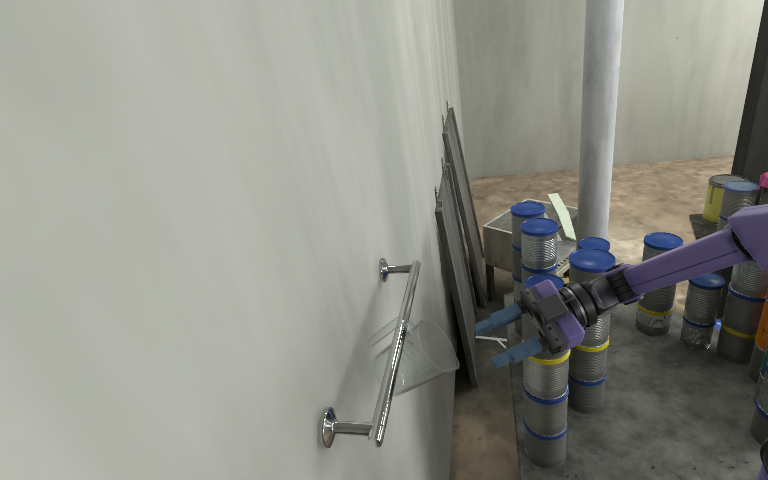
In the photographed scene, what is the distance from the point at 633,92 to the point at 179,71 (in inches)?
186.18

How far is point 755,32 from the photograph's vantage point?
3.784 metres

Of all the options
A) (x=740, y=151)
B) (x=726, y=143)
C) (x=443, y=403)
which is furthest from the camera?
(x=726, y=143)

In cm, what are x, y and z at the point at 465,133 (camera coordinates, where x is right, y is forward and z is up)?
(84.0, 460.9, 109.8)

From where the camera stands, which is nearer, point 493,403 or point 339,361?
point 339,361

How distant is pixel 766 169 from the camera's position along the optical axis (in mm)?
1979

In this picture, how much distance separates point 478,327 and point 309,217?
0.311 metres

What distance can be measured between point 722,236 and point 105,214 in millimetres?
589

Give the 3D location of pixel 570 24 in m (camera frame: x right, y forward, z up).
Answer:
(1.668, 3.999, 1.927)

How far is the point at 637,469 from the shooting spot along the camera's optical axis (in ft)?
3.604

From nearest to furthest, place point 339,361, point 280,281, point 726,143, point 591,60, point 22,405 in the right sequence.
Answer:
point 22,405 < point 280,281 < point 339,361 < point 591,60 < point 726,143

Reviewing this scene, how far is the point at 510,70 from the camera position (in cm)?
426.0

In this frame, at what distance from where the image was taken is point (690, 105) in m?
4.123

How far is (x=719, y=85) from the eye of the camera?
400.8cm

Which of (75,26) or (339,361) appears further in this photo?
(339,361)

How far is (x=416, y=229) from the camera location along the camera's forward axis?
1326mm

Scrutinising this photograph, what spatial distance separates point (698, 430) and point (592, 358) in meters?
0.330

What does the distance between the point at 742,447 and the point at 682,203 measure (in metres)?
2.958

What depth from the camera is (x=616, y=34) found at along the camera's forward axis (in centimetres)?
152.4

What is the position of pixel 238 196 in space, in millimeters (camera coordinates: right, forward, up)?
(-127, 389, 38)

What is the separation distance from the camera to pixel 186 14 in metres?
0.333

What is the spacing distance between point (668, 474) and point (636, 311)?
661 mm
